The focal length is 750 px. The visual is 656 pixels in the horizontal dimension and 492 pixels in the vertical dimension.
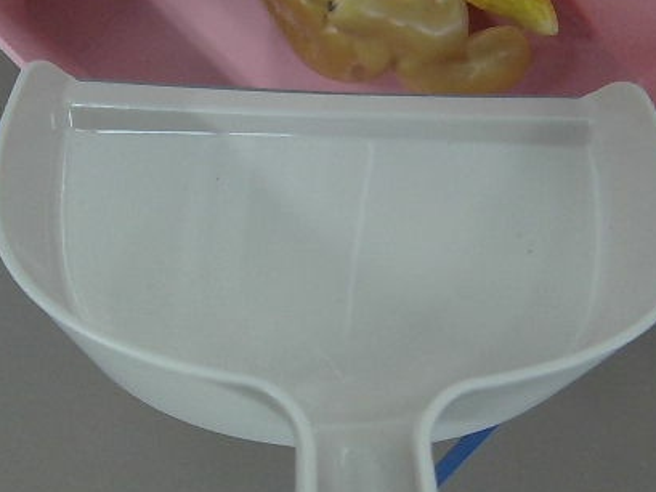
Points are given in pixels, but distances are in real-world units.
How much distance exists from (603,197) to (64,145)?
18.6 cm

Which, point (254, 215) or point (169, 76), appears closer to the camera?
point (254, 215)

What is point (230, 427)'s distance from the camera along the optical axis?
0.20 meters

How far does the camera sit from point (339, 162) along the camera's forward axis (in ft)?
0.85

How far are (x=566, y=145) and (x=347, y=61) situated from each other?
165 millimetres

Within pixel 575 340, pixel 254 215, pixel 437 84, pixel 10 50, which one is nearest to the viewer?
pixel 575 340

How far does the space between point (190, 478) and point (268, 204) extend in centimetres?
24.2

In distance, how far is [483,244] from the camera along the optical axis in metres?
0.25

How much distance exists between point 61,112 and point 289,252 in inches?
3.68

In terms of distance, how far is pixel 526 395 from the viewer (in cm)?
20.0

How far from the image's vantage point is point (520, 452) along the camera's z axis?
422 millimetres

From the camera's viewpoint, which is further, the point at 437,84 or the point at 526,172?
the point at 437,84

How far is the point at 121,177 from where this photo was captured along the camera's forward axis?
0.26 metres

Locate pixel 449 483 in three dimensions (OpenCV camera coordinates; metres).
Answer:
(0.070, 0.136, 0.423)

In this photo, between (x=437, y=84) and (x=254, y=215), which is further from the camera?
(x=437, y=84)

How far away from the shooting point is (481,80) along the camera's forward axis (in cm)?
40.0

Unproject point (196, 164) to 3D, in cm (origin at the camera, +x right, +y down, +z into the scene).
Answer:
(-4.6, -2.8, 26.0)

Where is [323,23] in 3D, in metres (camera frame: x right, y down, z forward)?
(-0.003, -0.115, 0.389)

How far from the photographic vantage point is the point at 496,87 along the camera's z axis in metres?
0.41

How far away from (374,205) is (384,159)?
1.8 cm

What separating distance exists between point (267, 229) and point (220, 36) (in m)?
0.23

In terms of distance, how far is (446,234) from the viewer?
250mm

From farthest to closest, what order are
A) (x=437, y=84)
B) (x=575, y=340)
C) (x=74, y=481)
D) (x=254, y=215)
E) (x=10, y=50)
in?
1. (x=74, y=481)
2. (x=437, y=84)
3. (x=10, y=50)
4. (x=254, y=215)
5. (x=575, y=340)
